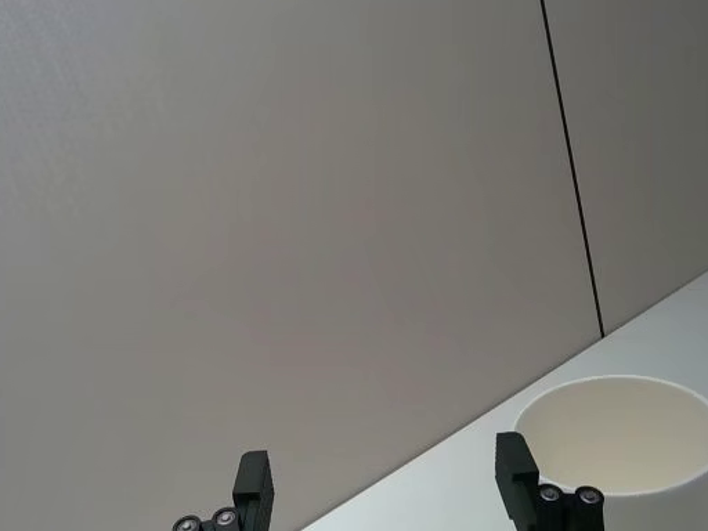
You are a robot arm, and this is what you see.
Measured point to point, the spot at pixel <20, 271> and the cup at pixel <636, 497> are 0.322 m apart.
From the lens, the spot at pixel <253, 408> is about 0.375 m away.
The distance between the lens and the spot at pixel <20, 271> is 0.303 m.
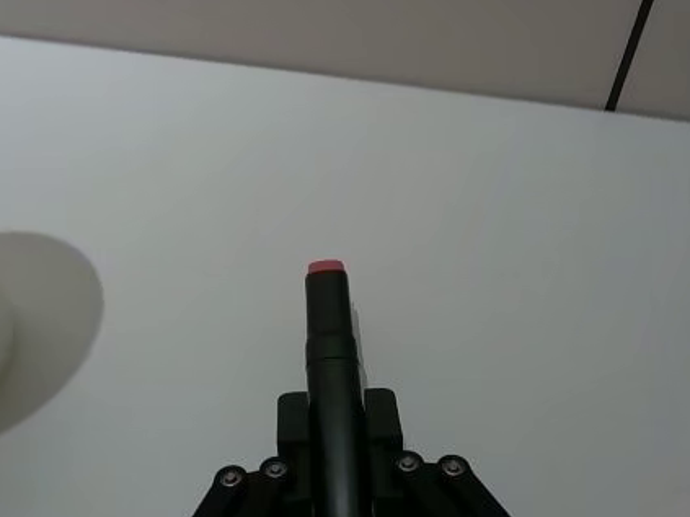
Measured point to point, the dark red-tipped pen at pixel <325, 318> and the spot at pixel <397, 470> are 0.047 m apart.
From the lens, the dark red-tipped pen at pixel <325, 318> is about 0.181 m away.
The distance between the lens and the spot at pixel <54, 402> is 0.217 m.
